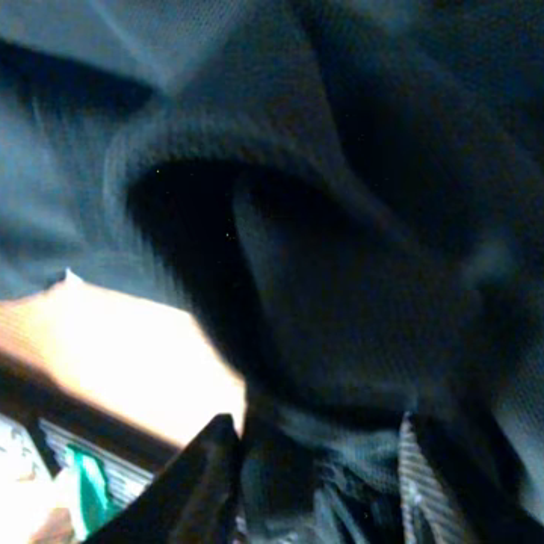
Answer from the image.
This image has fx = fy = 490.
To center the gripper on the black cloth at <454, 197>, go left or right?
Right
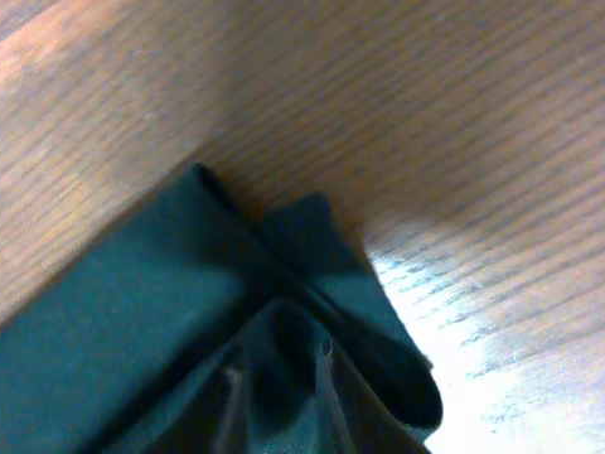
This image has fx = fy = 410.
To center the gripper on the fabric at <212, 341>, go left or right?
Left
